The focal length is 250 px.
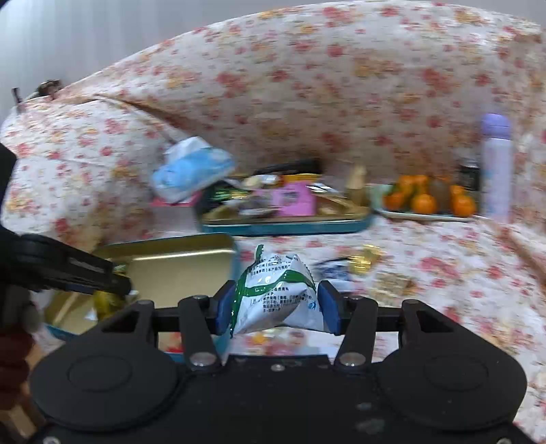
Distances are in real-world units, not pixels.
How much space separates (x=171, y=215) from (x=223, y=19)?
17.08 inches

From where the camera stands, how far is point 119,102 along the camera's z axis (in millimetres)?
467

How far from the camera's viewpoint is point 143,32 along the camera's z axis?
1.455 feet

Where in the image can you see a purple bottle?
[497, 164]

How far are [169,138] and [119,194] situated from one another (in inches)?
7.15

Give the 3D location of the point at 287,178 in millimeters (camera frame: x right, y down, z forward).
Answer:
(15, -86, 472)

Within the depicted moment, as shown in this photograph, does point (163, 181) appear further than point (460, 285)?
Yes

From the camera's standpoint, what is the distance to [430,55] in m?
0.300

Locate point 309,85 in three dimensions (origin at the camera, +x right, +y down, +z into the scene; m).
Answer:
(0.052, -0.246, 0.403)

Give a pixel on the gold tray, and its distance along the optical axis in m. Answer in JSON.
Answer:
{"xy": [184, 263], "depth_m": 0.376}

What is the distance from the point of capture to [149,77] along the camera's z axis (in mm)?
445

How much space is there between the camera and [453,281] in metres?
0.256

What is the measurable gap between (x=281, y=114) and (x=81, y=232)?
0.424 metres

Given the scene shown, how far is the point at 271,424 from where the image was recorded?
0.038m

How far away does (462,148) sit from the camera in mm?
381

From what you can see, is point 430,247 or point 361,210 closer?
point 430,247

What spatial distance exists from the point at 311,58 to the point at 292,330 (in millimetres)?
417

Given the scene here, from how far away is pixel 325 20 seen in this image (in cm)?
33.2
